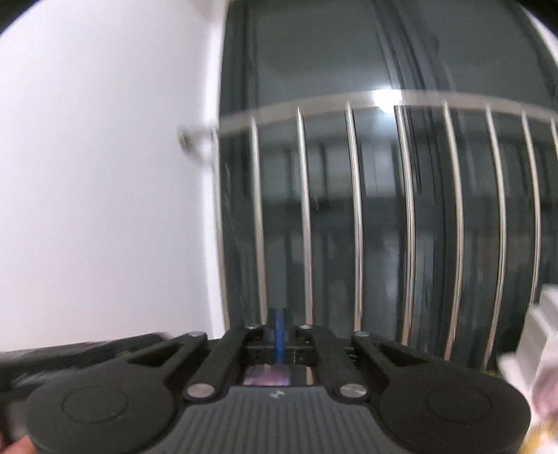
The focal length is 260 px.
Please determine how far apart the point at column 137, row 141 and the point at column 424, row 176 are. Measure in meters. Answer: It comes to 0.803 m.
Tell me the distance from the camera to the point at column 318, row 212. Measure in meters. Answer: It's roughly 0.725 m from the lens.
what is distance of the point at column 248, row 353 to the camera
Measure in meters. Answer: Estimated at 0.094 m.
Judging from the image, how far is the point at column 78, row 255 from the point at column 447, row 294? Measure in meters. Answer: It comes to 0.920 m.
